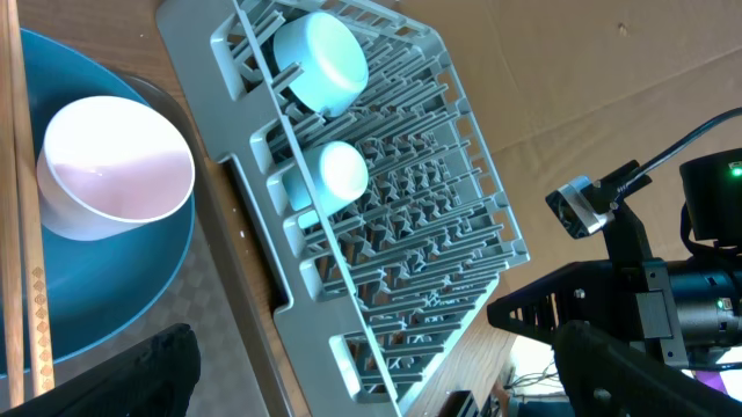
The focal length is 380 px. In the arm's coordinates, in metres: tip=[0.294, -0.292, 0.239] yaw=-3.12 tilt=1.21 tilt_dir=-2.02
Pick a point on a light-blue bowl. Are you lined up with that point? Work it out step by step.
Light-blue bowl: pixel (109, 273)
Spot straight below the gripper: (62, 387)
Error right in the picture ≈ -0.002 m
Error up in the picture ≈ 0.070 m
Picture right, in the arm's axes = (cos(yaw), sin(yaw)) = (cos(-3.12), sin(-3.12)) = (-1.000, -0.022)
Picture up, in the arm's axes = (-sin(yaw), cos(yaw)) = (0.022, -1.000)
Move = error right × picture right + error up × picture up = -0.002 × (-1.000, -0.022) + 0.070 × (0.022, -1.000) = (0.004, -0.070) m
New position = tip + move = (0.294, -0.292) + (0.004, -0.070) = (0.298, -0.362) m
Distance to move = √(0.004² + (-0.070)²) = 0.070 m
Lined up (within 0.02 m)? 0.070 ≥ 0.02, so no
